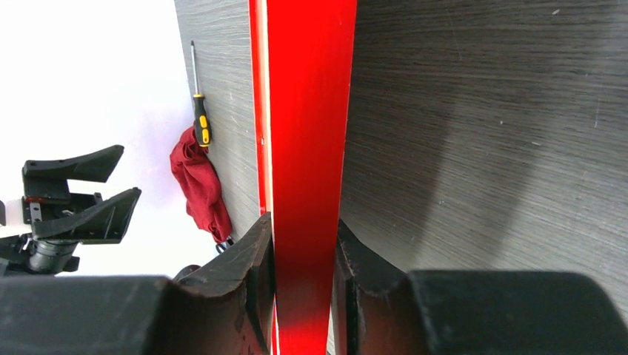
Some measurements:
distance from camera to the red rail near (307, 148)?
Depth: 8.9 centimetres.
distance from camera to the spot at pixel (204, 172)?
Depth: 69.5 centimetres.
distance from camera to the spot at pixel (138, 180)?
Depth: 79.2 centimetres.
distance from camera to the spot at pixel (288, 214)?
Depth: 9.8 centimetres.
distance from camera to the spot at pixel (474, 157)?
Depth: 20.3 centimetres.
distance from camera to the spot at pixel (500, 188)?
Depth: 19.5 centimetres.
